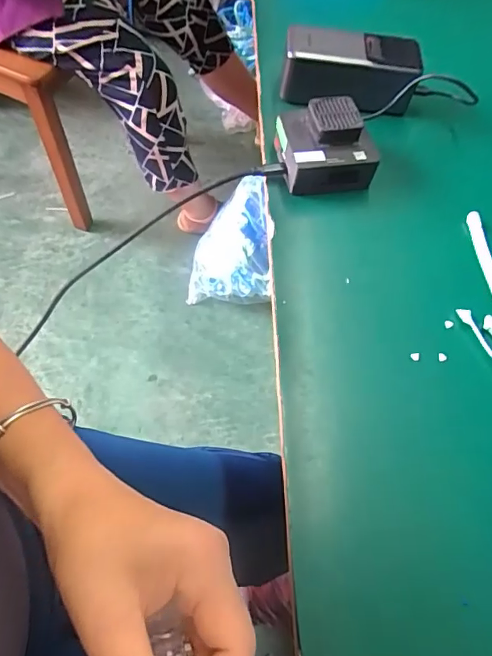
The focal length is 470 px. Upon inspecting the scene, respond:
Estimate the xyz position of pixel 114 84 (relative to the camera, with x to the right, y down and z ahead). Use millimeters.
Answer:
(-257, -475, 916)

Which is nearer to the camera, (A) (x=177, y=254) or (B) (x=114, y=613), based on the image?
(B) (x=114, y=613)

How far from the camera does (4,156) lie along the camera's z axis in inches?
53.56

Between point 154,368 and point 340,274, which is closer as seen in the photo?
point 340,274

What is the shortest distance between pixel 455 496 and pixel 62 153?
1.11 m

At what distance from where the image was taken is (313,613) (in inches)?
10.86

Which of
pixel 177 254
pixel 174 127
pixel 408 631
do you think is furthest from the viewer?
pixel 177 254

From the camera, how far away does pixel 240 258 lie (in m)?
1.07

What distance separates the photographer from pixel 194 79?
5.042ft

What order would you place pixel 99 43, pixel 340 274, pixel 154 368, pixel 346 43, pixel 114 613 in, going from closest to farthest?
pixel 114 613, pixel 340 274, pixel 346 43, pixel 99 43, pixel 154 368

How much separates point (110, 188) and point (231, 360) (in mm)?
608

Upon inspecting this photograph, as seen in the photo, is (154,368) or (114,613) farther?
(154,368)

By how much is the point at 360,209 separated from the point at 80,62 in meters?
0.74

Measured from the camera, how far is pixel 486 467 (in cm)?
32.7

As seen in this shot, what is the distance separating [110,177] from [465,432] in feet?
4.11

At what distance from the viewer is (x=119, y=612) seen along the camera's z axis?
18.2cm

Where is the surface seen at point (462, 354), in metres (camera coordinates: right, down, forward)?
(0.167, 0.020, 0.365)

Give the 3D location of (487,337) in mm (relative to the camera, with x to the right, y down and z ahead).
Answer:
(190, 7, 375)

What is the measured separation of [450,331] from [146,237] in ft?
3.46

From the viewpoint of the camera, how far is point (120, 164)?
137.2 centimetres

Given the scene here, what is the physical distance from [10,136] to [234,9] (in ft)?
2.81

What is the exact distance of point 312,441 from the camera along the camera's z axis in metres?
0.32

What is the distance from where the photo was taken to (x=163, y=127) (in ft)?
3.17
